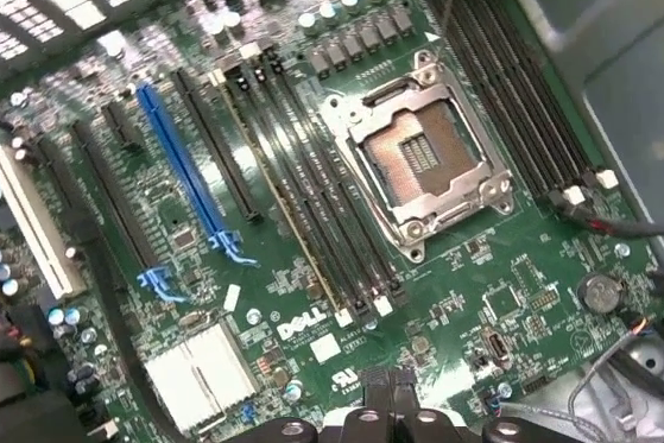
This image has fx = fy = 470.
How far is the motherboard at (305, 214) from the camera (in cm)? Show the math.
Actual size ≈ 31.0 cm
Edges: (61, 349), (557, 77)
Size in pixels = sqrt((557 - 61)^2 + (349 - 77)^2) = 566 px
Depth = focal length * actual size / size in pixels = 470 * 31.0 / 566 = 25.7 cm
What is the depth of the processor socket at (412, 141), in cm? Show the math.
Actual size ≈ 8.4 cm
Edges: (382, 86), (456, 221)
Size in pixels = sqrt((456 - 382)^2 + (221 - 86)^2) = 154 px
Depth = focal length * actual size / size in pixels = 470 * 8.4 / 154 = 25.6 cm
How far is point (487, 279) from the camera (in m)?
0.256
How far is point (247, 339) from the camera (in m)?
0.251
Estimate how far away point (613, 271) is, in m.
0.259
